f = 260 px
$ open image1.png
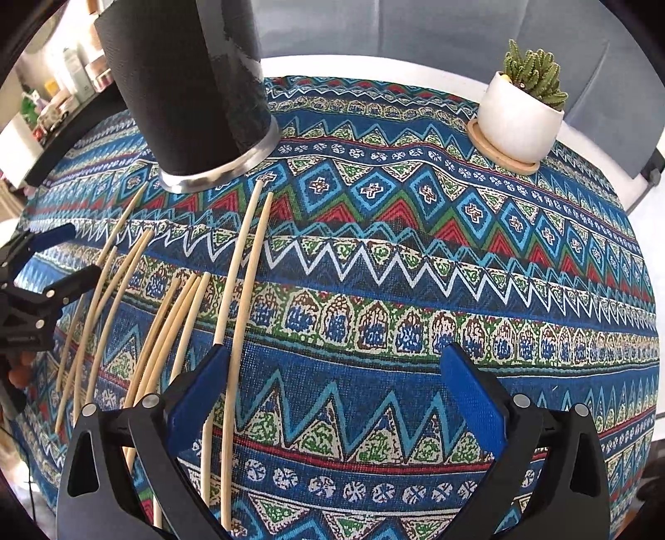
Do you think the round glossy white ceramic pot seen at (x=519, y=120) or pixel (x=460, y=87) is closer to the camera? The round glossy white ceramic pot seen at (x=519, y=120).
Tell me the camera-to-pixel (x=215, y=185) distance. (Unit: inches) Approx. 6.5 in.
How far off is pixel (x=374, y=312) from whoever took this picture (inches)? Approx. 4.7 in.
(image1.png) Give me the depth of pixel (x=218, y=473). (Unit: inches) Approx. 3.4 in.
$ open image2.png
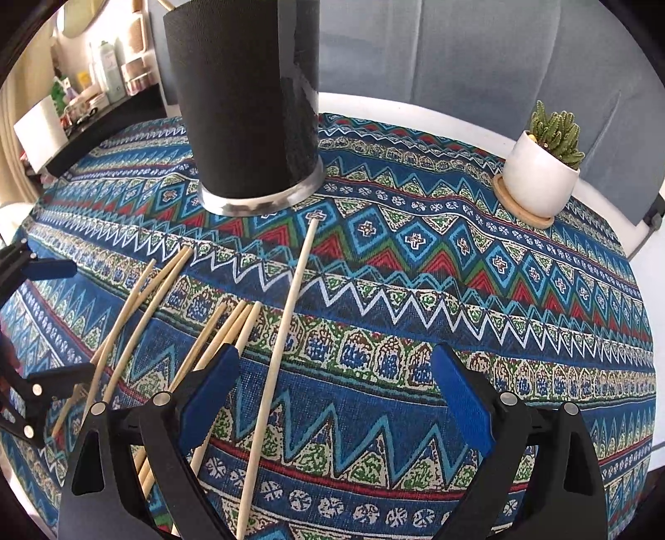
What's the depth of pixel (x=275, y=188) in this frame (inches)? Approx. 7.0 in.
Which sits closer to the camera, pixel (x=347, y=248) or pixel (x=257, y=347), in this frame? Pixel (x=257, y=347).
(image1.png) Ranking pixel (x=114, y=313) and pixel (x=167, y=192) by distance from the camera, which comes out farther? Pixel (x=167, y=192).
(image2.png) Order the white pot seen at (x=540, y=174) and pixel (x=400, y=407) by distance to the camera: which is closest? Pixel (x=400, y=407).
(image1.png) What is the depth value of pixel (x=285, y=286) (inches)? Approx. 5.0 in.
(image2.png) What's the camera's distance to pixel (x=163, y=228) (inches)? Approx. 6.8 in.
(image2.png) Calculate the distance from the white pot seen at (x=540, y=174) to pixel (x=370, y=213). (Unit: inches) Approx. 6.5 in.
